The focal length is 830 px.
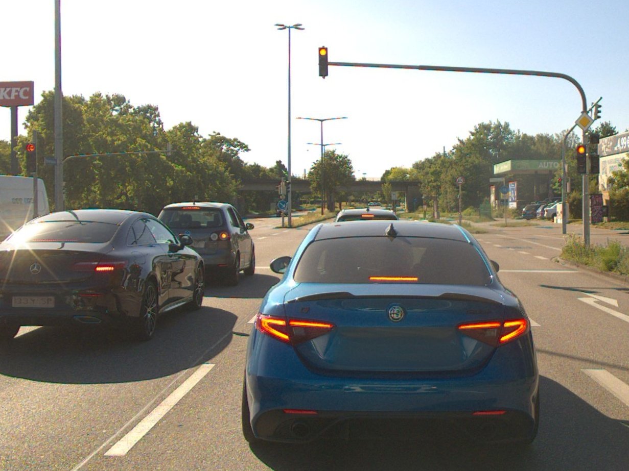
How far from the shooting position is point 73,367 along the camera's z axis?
8.19 metres

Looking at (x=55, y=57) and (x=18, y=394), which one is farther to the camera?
(x=55, y=57)

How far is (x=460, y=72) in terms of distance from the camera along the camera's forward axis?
79.9 ft

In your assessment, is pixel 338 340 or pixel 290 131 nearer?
pixel 338 340

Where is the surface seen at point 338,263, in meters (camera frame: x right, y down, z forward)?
(0.14, 0.16, 5.05)

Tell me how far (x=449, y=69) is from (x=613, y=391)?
18.4 m

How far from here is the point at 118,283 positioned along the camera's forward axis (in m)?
8.90

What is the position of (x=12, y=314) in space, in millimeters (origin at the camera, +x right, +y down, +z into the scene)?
(-3040, 751, 8696)

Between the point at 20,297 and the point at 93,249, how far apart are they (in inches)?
32.9

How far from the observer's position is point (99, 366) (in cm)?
823

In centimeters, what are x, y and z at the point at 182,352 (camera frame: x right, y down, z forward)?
(-138, 117, 886)

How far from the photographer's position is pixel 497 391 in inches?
175

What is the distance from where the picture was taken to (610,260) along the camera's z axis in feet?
63.1

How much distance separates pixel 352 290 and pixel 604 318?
812 cm

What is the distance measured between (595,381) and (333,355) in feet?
11.8

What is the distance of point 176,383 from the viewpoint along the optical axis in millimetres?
7287

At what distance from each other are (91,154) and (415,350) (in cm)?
7093

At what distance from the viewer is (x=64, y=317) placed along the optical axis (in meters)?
8.71

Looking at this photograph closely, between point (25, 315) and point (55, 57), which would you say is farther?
point (55, 57)

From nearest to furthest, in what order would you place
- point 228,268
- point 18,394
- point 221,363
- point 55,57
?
point 18,394 → point 221,363 → point 228,268 → point 55,57

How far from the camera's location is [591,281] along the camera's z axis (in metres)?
17.6

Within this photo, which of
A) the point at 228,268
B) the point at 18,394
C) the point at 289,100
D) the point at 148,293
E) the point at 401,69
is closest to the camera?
the point at 18,394

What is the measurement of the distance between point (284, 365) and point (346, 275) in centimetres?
65
